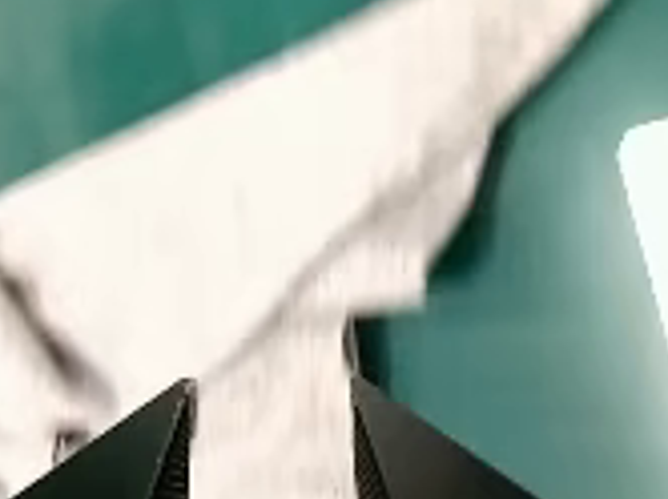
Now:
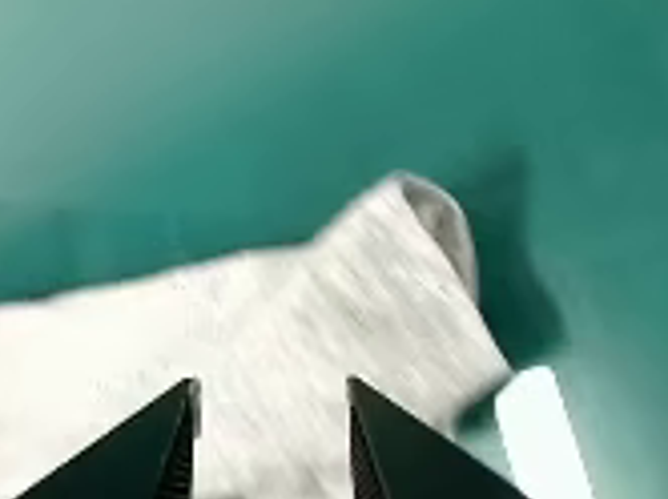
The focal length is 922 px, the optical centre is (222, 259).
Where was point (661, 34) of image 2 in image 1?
out of view
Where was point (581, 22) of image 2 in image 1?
out of view
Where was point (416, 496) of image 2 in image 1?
on the gripper
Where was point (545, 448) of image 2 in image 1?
out of view
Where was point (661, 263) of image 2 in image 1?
out of view
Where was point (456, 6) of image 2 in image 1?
out of view
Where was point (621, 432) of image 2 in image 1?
out of view
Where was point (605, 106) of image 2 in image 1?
out of view
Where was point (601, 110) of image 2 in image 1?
out of view
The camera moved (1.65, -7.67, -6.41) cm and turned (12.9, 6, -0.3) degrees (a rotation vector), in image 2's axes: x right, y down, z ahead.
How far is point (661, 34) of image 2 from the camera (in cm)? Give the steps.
In image 1: out of view, so can't triangulate
Depth by eye ≈ 24.9 cm
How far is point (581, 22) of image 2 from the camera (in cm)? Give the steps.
In image 1: out of view, so can't triangulate
Depth by eye ≈ 26.3 cm
